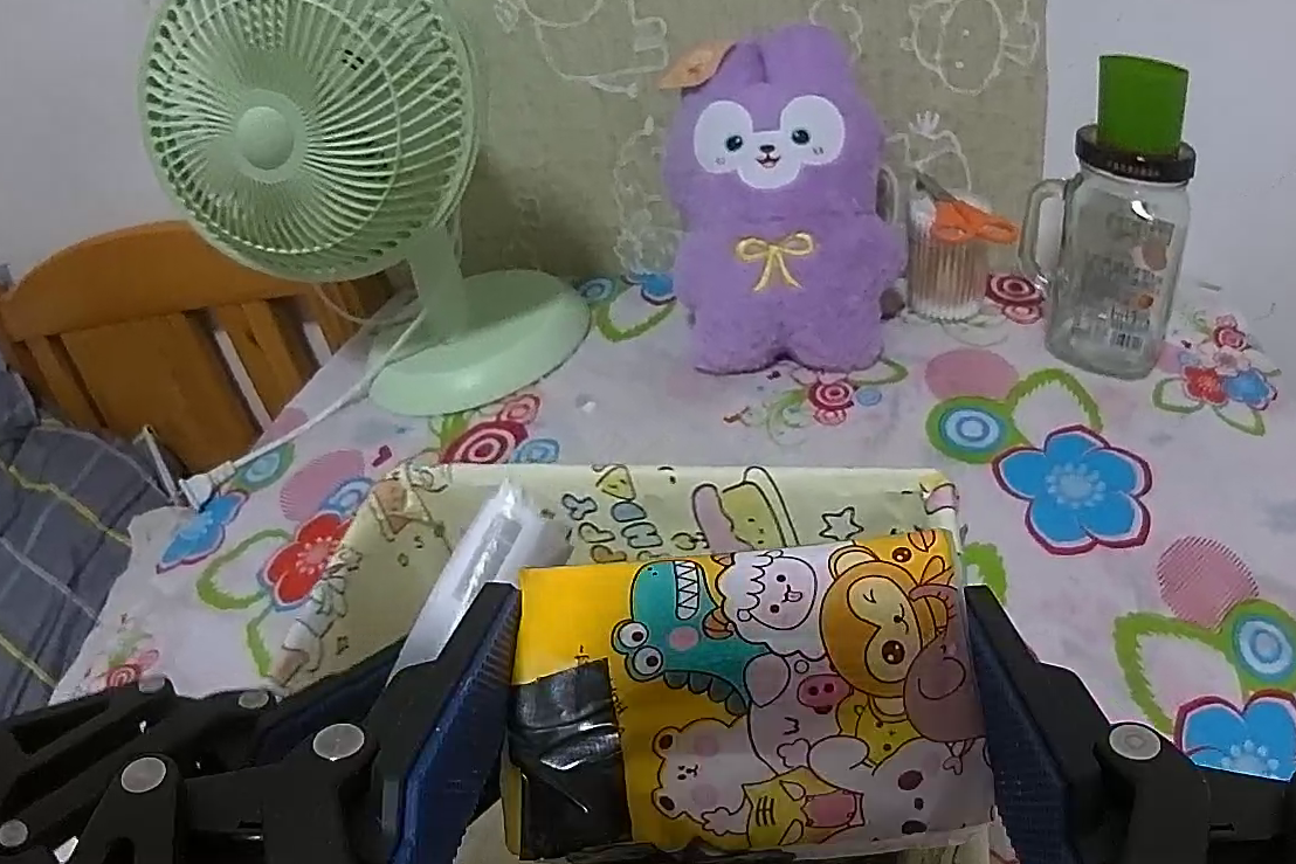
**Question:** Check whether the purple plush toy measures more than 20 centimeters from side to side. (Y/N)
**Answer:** N

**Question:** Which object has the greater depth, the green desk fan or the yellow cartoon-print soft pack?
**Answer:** green desk fan

